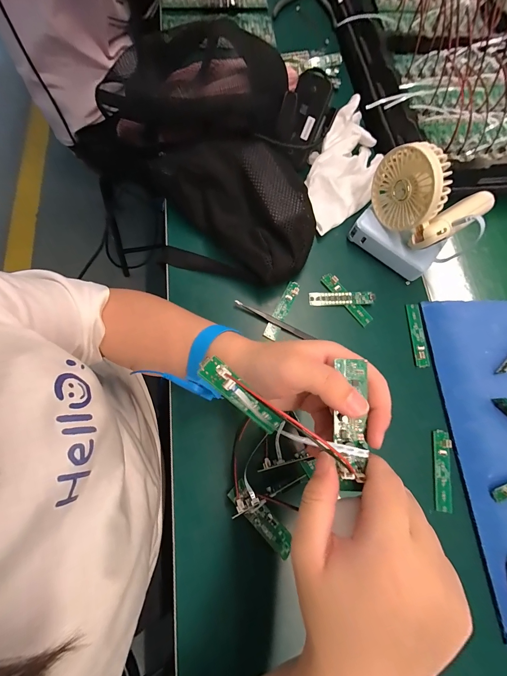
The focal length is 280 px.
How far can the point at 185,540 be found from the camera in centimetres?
29.2

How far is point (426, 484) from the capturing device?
1.032 feet

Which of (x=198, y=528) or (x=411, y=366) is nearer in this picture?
(x=198, y=528)

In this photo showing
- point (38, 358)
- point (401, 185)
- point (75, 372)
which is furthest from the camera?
point (401, 185)

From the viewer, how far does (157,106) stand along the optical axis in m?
0.355

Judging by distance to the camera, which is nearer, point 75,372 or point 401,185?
point 75,372

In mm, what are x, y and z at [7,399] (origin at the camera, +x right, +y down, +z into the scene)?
(-166, 42, 189)

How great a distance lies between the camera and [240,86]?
360mm

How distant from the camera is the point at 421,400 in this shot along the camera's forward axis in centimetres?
34.1

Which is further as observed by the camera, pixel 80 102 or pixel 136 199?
pixel 136 199

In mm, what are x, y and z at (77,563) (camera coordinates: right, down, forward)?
(-125, 159, 198)

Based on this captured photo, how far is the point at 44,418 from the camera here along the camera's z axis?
0.205 meters

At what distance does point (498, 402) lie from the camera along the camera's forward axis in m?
0.334

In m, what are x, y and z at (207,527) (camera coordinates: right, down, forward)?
(-0.048, 0.200, 0.296)

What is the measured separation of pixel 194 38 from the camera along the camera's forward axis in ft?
1.172

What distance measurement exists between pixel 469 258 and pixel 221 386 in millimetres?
417

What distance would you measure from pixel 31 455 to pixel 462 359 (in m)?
0.450

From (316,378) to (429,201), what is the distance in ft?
0.850

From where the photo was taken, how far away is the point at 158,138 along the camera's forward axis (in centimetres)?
38.7

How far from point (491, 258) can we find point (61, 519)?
0.578 meters

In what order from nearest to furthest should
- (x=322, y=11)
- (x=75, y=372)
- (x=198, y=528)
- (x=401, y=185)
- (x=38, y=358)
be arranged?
1. (x=38, y=358)
2. (x=75, y=372)
3. (x=198, y=528)
4. (x=401, y=185)
5. (x=322, y=11)

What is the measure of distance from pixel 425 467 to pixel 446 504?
40 millimetres

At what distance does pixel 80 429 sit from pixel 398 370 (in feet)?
1.144
